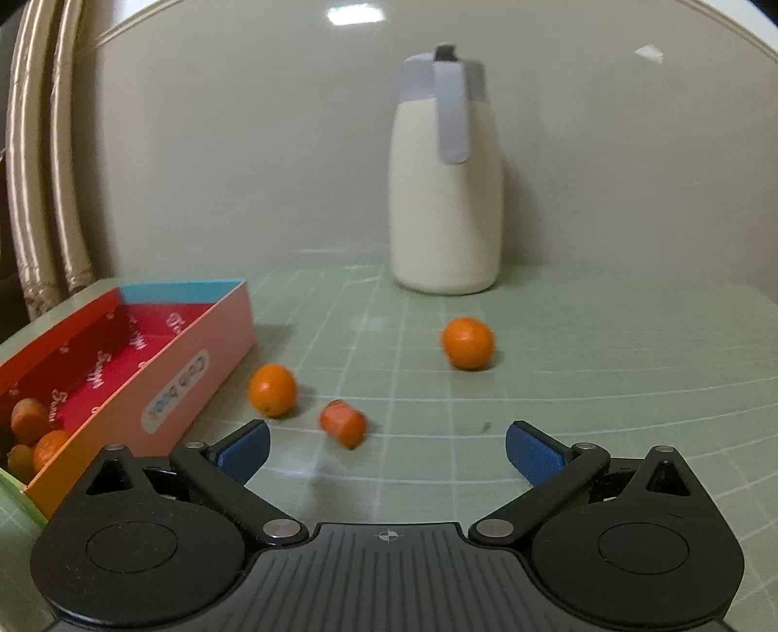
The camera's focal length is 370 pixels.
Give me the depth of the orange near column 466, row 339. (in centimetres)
24.5 centimetres from the camera.

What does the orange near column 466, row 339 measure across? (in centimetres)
3.7 centimetres wide.

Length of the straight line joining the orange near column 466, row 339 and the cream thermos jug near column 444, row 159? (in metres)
Straight line: 0.156 metres.

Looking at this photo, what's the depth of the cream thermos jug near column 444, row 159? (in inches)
It's about 11.1 inches away.

